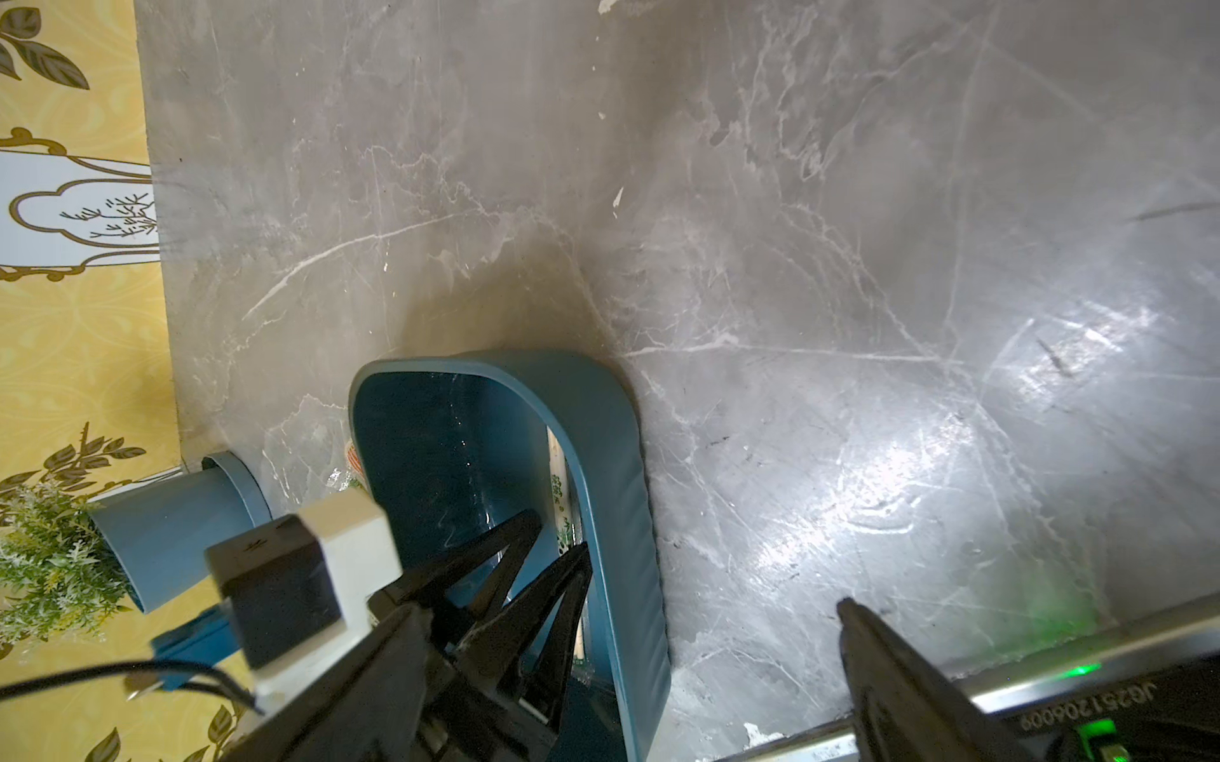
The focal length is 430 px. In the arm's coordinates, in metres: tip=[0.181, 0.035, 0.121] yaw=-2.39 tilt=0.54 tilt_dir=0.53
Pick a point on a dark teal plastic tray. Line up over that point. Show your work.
Dark teal plastic tray: at (451, 419)
Spot straight below the gripper: (754, 419)
Gap right in the picture ≈ -0.185 m
Gap up in the picture ≈ -0.037 m
Picture right, in the arm's axes = (cos(yaw), sin(yaw)) = (cos(-2.39), sin(-2.39)) = (-0.731, -0.683)
Picture up, in the arm's axes = (-sin(yaw), cos(yaw)) = (0.683, -0.731)
Move = gap right × picture right + gap up × picture up = -0.185 × (-0.731, -0.683) + (-0.037) × (0.683, -0.731) = (0.110, 0.153) m
New position = tip + move = (0.181, 0.035) + (0.110, 0.153) = (0.291, 0.188) m
Length of the move = √(0.110² + 0.153²) = 0.188 m
Lined up to begin with (within 0.02 m)? 0.188 ≥ 0.02, so no
